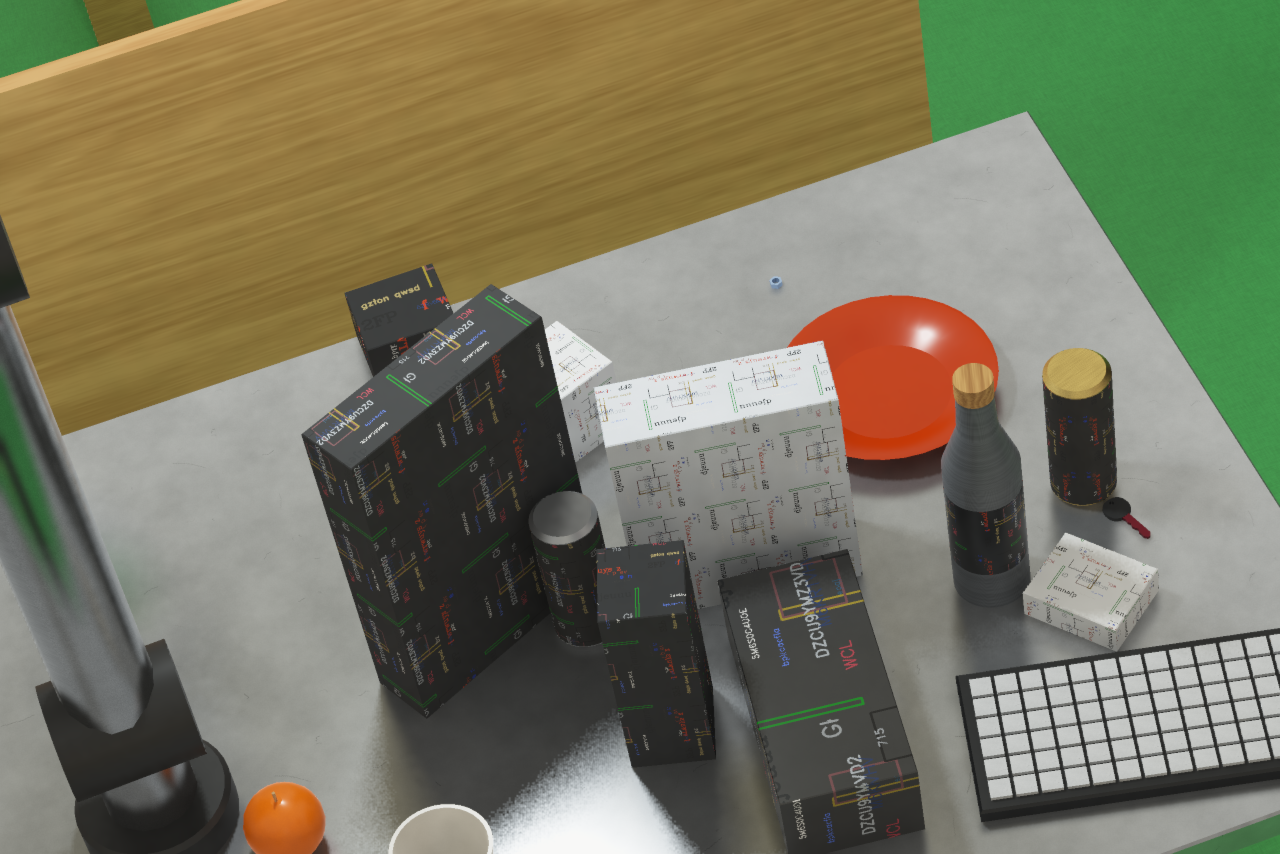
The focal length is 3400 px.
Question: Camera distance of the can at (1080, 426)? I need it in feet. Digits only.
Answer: 8.6

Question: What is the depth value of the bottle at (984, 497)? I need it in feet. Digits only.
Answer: 8.3

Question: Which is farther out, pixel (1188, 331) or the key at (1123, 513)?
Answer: pixel (1188, 331)

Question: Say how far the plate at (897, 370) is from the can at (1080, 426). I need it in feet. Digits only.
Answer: 0.8

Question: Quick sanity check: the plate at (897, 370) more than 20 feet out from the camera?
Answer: No.

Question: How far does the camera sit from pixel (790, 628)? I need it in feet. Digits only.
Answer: 8.4

